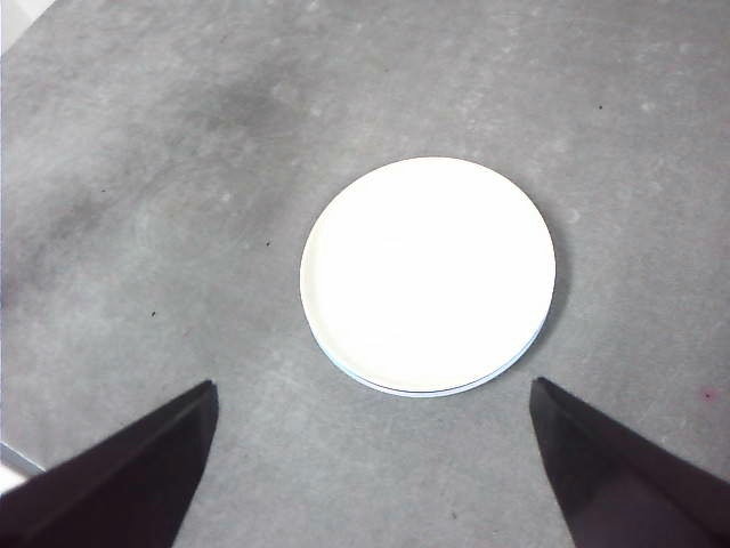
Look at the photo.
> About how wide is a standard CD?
A standard CD is 12 centimetres across.
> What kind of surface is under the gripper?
It is a flat, mottled grey surface with a few small dark specks.
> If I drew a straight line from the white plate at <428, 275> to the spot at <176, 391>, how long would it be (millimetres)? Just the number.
233
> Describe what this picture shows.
A round white object like a plate or lid lies on a grey surface, with two dark gripper fingers reaching in from the bottom corners.
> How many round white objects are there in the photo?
There is one round white object.
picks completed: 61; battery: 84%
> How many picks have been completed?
61 picks have been completed.
